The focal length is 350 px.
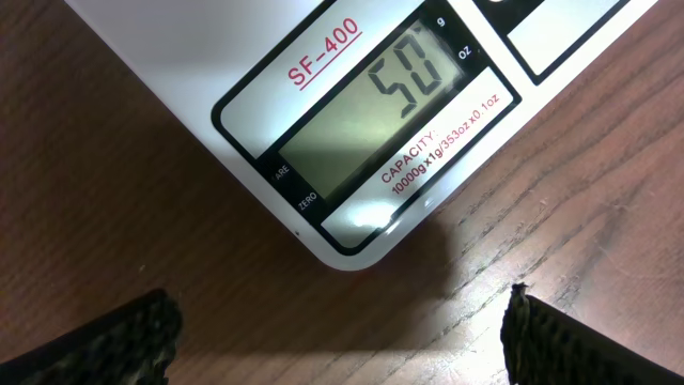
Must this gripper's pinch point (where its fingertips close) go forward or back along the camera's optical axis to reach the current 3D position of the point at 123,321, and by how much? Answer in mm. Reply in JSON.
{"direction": "back", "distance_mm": 18}

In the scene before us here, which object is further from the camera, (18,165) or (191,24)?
(18,165)

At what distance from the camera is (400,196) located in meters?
0.099

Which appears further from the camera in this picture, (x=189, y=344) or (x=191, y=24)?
(x=189, y=344)

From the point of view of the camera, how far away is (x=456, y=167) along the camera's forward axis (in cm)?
10.0

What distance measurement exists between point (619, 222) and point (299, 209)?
0.110 m

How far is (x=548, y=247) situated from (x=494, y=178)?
0.102 ft

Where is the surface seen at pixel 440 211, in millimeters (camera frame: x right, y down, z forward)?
(32, 6, 117)

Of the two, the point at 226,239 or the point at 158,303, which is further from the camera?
the point at 226,239

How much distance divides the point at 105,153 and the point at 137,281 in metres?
0.043

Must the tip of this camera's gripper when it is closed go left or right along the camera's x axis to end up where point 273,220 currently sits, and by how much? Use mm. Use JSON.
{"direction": "left", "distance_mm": 23}

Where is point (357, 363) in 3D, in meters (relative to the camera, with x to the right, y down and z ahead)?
(0.004, 0.059, 0.119)

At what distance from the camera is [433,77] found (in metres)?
0.095

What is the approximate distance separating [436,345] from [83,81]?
146mm

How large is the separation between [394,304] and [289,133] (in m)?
0.068

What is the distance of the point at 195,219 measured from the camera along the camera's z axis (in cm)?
11.4

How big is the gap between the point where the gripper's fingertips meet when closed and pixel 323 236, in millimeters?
22

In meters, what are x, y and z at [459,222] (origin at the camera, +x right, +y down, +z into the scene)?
(0.039, 0.010, 0.117)

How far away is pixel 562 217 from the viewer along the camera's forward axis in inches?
4.66

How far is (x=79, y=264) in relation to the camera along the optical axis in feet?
0.373

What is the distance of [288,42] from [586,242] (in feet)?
0.384

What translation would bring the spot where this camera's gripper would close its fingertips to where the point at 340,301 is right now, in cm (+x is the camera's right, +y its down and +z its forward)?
(-0.1, 0.3, 2.2)

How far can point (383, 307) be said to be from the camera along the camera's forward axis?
118mm

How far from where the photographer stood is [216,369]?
11.8 cm

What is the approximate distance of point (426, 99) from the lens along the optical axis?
0.096 meters
